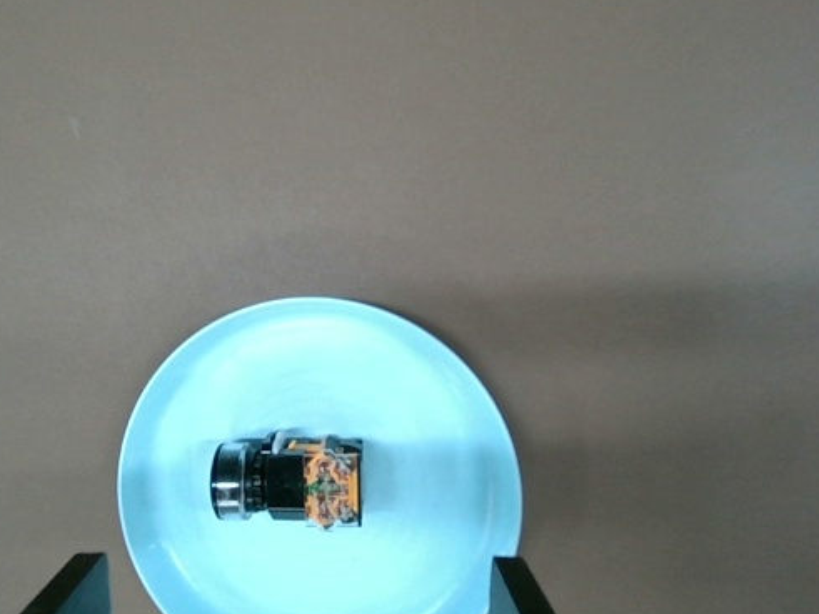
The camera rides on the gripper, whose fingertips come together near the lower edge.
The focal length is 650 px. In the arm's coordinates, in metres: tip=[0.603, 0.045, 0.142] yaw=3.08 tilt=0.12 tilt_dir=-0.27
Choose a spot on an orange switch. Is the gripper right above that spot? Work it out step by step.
Orange switch: pixel (304, 484)
Spot straight below the gripper: (349, 474)
Gap right in the picture ≈ -0.020 m
Gap up in the picture ≈ -0.004 m
Picture right, in the arm's axes = (cos(yaw), sin(yaw)) = (cos(3.08), sin(3.08)) = (-0.998, 0.062)
Picture up, in the arm's axes = (-sin(yaw), cos(yaw)) = (-0.062, -0.998)
Move = gap right × picture right + gap up × picture up = -0.020 × (-0.998, 0.062) + (-0.004) × (-0.062, -0.998) = (0.020, 0.003) m
Goal = tip + move = (0.603, 0.045) + (0.020, 0.003) = (0.623, 0.048) m
Distance to move = √(0.020² + 0.003²) = 0.02022 m
Lined up (within 0.02 m)? 0.02022 ≥ 0.02, so no
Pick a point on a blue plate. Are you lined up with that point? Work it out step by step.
Blue plate: pixel (469, 442)
Spot straight below the gripper: (349, 474)
Gap right in the picture ≈ 0.052 m
Gap up in the picture ≈ 0.010 m
Picture right, in the arm's axes = (cos(yaw), sin(yaw)) = (cos(3.08), sin(3.08)) = (-0.998, 0.062)
Picture up, in the arm's axes = (-sin(yaw), cos(yaw)) = (-0.062, -0.998)
Move = gap right × picture right + gap up × picture up = 0.052 × (-0.998, 0.062) + 0.010 × (-0.062, -0.998) = (-0.053, -0.007) m
Goal = tip + move = (0.603, 0.045) + (-0.053, -0.007) = (0.550, 0.038) m
Distance to move = √((-0.053)² + (-0.007)²) = 0.053 m
Lined up (within 0.02 m)? 0.053 ≥ 0.02, so no
